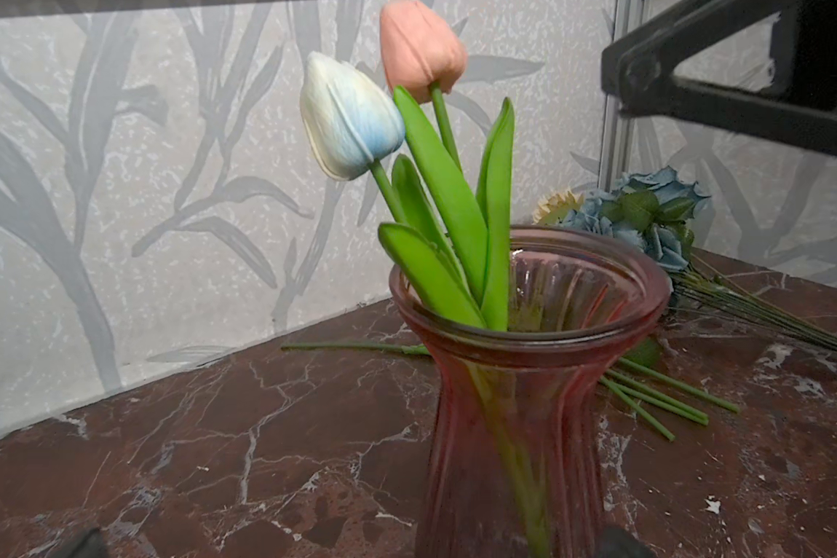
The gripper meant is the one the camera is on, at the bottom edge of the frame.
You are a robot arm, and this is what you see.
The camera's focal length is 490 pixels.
### What tool-frame translation puts the tip on the pink tulip at (423, 50)? Use cm. Reply in plain English.
To get to the pink tulip at (423, 50): 3 centimetres to the right, 7 centimetres up and 15 centimetres forward.

### Give the vertical distance between the gripper's pointing direction and the white tulip at (355, 126) in the hand-mounted camera view. Use cm. Answer in a sentence.
It's 5 centimetres up.

### What is the depth gap between the gripper fingertips and the white tulip at (355, 126), along the approach direction only? Use cm. Tell me briefly.
About 11 centimetres, forward only.

